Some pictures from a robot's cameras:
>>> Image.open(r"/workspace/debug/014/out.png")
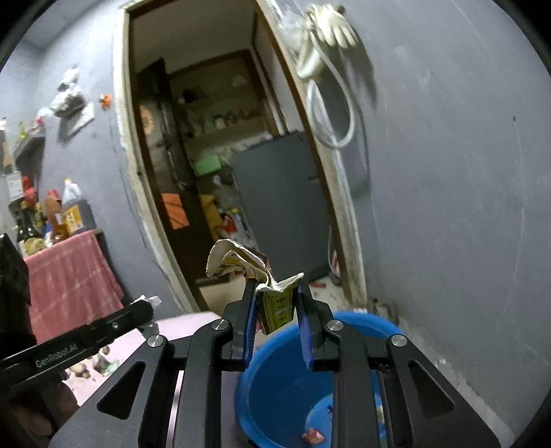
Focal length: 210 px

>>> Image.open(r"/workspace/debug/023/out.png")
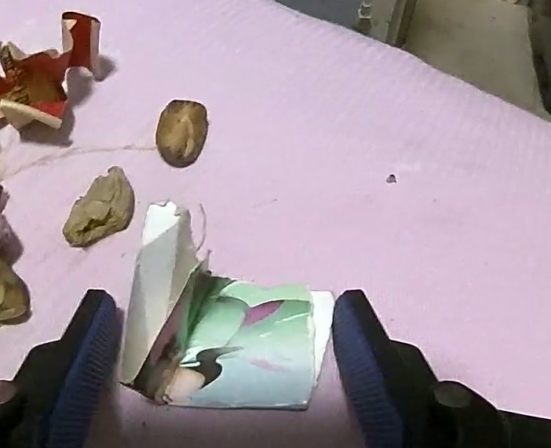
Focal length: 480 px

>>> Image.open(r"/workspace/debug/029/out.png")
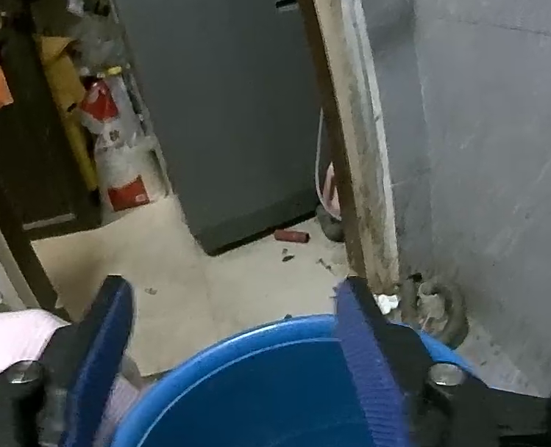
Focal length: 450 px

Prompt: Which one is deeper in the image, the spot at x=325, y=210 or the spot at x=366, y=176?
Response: The spot at x=325, y=210

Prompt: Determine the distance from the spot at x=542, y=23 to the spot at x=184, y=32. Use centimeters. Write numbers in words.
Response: Seventy-seven centimetres

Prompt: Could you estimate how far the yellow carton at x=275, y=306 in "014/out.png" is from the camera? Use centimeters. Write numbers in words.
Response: Eleven centimetres

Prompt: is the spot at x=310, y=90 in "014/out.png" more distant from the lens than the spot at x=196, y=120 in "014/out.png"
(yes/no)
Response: No

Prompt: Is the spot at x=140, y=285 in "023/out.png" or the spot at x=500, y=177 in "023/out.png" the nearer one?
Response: The spot at x=140, y=285 in "023/out.png"

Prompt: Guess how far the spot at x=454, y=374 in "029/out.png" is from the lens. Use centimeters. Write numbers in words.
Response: Eight centimetres

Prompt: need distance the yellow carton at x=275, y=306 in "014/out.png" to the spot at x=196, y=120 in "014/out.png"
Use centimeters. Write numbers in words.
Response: Two hundred eleven centimetres

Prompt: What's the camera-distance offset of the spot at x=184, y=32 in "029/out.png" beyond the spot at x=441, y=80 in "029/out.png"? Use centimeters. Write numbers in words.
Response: Twenty-six centimetres

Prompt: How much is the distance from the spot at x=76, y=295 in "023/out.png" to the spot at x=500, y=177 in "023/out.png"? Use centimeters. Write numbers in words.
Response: Fourteen centimetres

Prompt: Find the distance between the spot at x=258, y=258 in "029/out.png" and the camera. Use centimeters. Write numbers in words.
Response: One hundred nineteen centimetres

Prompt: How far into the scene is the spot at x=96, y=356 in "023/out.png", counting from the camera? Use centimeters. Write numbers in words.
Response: Ten centimetres

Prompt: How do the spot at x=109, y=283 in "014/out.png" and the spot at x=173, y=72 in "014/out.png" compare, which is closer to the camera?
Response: The spot at x=109, y=283 in "014/out.png"

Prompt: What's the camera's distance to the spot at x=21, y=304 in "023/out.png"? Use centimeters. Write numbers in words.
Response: Twelve centimetres

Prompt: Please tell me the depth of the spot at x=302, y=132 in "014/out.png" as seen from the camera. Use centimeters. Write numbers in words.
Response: One hundred seven centimetres

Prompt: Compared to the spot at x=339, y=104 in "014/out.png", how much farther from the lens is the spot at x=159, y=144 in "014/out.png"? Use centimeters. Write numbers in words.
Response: Seventy-one centimetres

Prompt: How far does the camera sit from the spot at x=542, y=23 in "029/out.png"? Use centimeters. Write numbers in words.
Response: Forty-two centimetres

